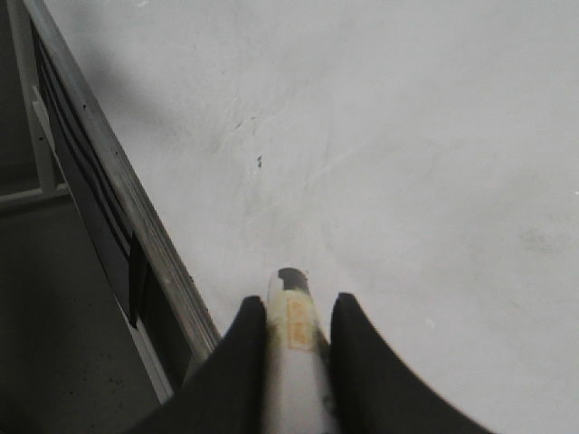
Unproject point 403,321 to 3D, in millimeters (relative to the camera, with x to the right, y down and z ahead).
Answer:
(58, 61, 236)

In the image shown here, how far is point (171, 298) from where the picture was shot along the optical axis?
29.1cm

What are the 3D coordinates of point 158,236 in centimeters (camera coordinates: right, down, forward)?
(-9.4, 2.0, 31.2)

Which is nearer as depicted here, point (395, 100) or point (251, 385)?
point (251, 385)

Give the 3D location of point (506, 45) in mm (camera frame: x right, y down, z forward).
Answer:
(121, -92, 253)

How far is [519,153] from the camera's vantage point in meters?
0.235

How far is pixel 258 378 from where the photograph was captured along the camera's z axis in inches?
3.34

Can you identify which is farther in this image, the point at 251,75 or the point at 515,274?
the point at 251,75

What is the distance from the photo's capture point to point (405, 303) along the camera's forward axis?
0.238 m

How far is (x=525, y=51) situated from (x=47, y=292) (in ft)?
4.102

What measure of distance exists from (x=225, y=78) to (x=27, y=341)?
105.0 cm

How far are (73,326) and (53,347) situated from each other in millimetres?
66

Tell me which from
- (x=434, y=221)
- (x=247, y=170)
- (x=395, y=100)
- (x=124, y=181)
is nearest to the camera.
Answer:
(x=434, y=221)

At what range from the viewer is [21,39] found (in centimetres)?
85.1

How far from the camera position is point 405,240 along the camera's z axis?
247 mm

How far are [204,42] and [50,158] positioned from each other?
1.016 m

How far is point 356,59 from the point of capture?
290 mm

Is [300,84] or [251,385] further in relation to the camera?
[300,84]

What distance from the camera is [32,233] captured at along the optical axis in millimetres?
1264

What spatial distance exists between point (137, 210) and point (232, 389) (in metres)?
0.273

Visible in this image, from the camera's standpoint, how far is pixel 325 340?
0.091 metres

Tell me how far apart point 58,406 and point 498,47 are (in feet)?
3.723

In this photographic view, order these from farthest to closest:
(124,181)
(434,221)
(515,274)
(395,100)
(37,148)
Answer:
(37,148) > (124,181) > (395,100) > (434,221) > (515,274)
